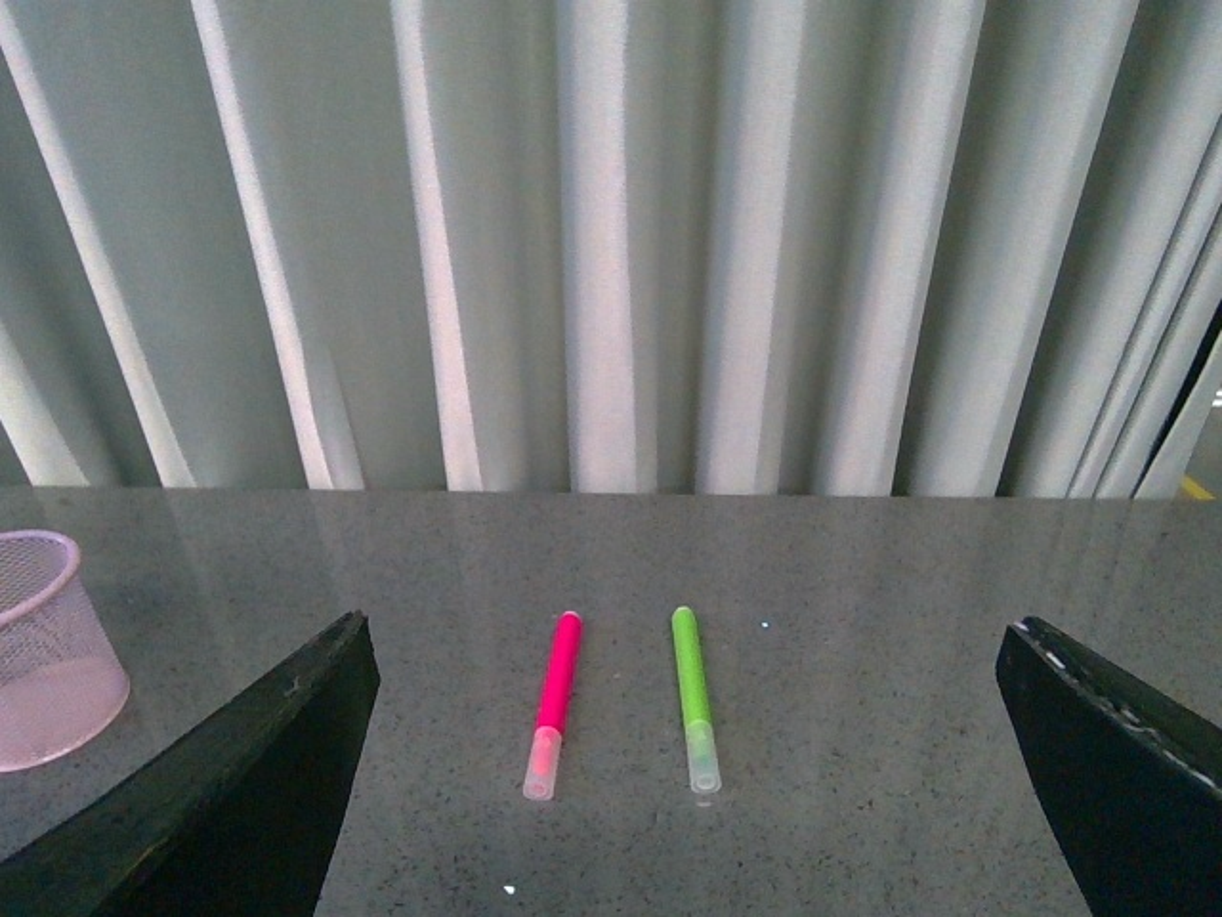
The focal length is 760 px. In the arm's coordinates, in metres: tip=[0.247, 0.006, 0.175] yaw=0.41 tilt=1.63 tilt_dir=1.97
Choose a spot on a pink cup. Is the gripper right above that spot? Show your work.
Pink cup: at (48, 660)
Going straight down, the gripper lands: below the picture
Error right in the picture ≈ -0.302 m
Error up in the picture ≈ 0.222 m
Picture right, in the arm's axes = (cos(yaw), sin(yaw)) = (cos(0.41), sin(0.41)) = (0.917, 0.399)
Picture up, in the arm's axes = (-sin(yaw), cos(yaw)) = (-0.399, 0.917)
Move = error right × picture right + error up × picture up = -0.302 × (0.917, 0.399) + 0.222 × (-0.399, 0.917) = (-0.366, 0.083) m
Goal = tip + move = (0.247, 0.006) + (-0.366, 0.083) = (-0.119, 0.089) m
Length of the move = √((-0.366)² + 0.083²) = 0.375 m
Lined up (within 0.02 m)? 0.375 ≥ 0.02, so no
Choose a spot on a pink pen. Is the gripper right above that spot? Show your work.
Pink pen: at (556, 690)
Going straight down, the gripper lands: below the picture
Error right in the picture ≈ -0.046 m
Error up in the picture ≈ 0.255 m
Picture right, in the arm's axes = (cos(yaw), sin(yaw)) = (cos(0.41), sin(0.41)) = (0.917, 0.399)
Picture up, in the arm's axes = (-sin(yaw), cos(yaw)) = (-0.399, 0.917)
Move = error right × picture right + error up × picture up = -0.046 × (0.917, 0.399) + 0.255 × (-0.399, 0.917) = (-0.144, 0.215) m
Goal = tip + move = (0.247, 0.006) + (-0.144, 0.215) = (0.103, 0.221) m
Length of the move = √((-0.144)² + 0.215²) = 0.259 m
Lined up (within 0.02 m)? 0.259 ≥ 0.02, so no
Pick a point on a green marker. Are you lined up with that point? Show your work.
Green marker: at (692, 690)
Going straight down, the gripper lands: below the picture
Error right in the picture ≈ 0.033 m
Error up in the picture ≈ 0.257 m
Picture right, in the arm's axes = (cos(yaw), sin(yaw)) = (cos(0.41), sin(0.41)) = (0.917, 0.399)
Picture up, in the arm's axes = (-sin(yaw), cos(yaw)) = (-0.399, 0.917)
Move = error right × picture right + error up × picture up = 0.033 × (0.917, 0.399) + 0.257 × (-0.399, 0.917) = (-0.072, 0.249) m
Goal = tip + move = (0.247, 0.006) + (-0.072, 0.249) = (0.175, 0.255) m
Length of the move = √((-0.072)² + 0.249²) = 0.259 m
Lined up (within 0.02 m)? 0.259 ≥ 0.02, so no
